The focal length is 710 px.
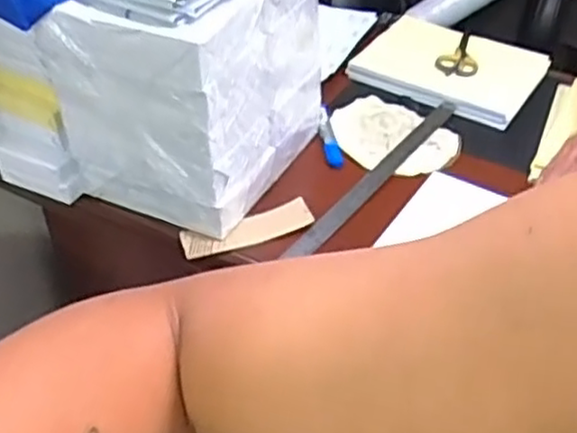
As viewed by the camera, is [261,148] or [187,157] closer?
[187,157]

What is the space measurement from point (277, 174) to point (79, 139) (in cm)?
25.5

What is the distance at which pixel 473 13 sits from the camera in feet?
6.167

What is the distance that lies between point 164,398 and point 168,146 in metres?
0.587

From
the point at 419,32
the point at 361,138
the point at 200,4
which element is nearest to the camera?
the point at 200,4

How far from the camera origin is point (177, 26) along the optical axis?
0.724 metres

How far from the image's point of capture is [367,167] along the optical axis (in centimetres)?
100.6

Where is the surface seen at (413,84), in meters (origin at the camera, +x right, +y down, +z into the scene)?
(0.201, -0.212, 1.138)

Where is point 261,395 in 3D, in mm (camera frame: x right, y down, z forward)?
(-8, 57, 226)

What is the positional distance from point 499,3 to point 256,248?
126.2cm

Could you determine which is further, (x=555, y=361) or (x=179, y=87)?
(x=179, y=87)

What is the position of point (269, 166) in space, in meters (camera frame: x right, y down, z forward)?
(-0.025, -0.065, 0.935)

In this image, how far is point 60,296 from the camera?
125.3 cm

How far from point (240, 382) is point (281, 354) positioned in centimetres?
1.8

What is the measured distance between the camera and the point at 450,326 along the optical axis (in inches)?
7.37

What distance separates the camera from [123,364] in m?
0.254

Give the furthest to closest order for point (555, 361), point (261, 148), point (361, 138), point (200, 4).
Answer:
1. point (361, 138)
2. point (261, 148)
3. point (200, 4)
4. point (555, 361)

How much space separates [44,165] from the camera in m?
0.923

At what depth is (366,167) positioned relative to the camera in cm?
100.8

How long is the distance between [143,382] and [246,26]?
0.599 meters

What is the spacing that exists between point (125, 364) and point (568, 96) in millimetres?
1017

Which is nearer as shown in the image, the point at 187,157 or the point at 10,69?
the point at 187,157

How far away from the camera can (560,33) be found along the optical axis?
1500 millimetres
